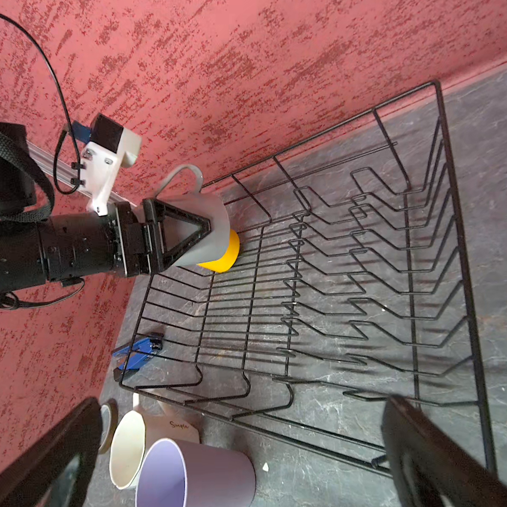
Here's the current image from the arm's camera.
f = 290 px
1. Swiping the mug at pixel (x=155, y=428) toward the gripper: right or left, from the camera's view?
right
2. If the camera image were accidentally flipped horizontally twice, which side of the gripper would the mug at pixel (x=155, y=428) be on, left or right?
left
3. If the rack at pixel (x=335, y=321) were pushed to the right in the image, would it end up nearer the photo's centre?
no
